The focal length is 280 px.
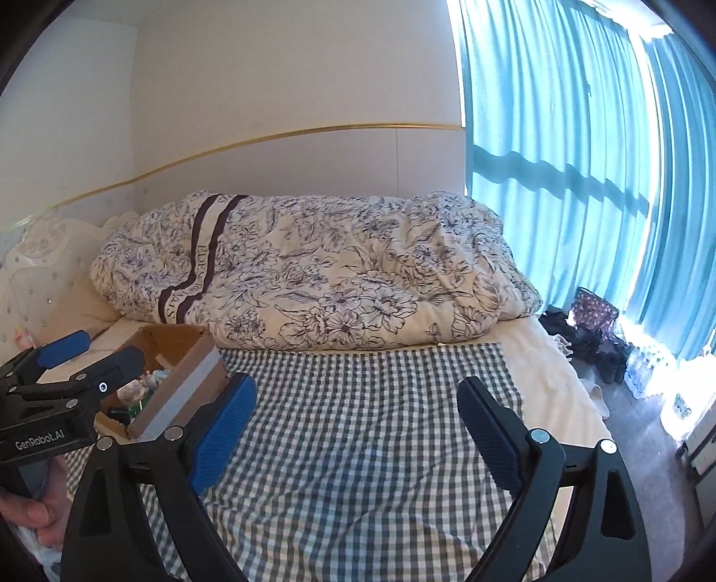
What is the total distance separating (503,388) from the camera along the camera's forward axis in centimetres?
45.4

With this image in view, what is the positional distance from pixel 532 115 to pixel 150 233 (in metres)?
1.91

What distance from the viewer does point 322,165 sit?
3.965 feet

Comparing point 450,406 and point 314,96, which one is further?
point 314,96

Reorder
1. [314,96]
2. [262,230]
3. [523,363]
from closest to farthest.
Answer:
[523,363] < [262,230] < [314,96]

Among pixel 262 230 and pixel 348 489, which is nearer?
pixel 348 489

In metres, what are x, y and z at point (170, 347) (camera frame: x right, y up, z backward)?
(-0.431, -0.106, -0.525)

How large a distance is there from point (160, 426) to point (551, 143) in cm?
184.5

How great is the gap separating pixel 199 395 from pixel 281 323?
264 millimetres

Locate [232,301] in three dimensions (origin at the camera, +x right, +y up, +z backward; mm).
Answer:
(-347, -3, -716)

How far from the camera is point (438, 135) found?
42.79 inches

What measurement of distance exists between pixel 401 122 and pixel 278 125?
0.60m

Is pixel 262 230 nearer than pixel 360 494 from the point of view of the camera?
No

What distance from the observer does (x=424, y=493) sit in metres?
0.31

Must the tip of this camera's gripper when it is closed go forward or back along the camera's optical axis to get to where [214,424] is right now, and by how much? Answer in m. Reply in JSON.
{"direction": "back", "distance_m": 0.052}

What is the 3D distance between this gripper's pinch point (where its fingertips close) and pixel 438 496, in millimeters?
320

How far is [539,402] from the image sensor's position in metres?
0.42

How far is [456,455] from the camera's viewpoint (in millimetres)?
354

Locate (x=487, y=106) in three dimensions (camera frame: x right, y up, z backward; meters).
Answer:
(0.654, 0.974, -1.019)

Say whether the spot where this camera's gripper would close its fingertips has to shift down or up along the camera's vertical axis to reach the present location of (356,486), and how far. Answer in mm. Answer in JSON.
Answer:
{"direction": "down", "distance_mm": 232}

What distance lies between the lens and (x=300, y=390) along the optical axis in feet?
1.74

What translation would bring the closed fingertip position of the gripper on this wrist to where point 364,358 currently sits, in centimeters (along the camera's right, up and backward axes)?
(1.3, -9.0, -46.7)

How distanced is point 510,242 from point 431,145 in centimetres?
69.7

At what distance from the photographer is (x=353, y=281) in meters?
0.71

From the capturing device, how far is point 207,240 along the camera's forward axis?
0.87m

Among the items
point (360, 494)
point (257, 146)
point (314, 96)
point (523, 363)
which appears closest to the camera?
point (360, 494)

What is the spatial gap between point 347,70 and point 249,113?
1.775 feet
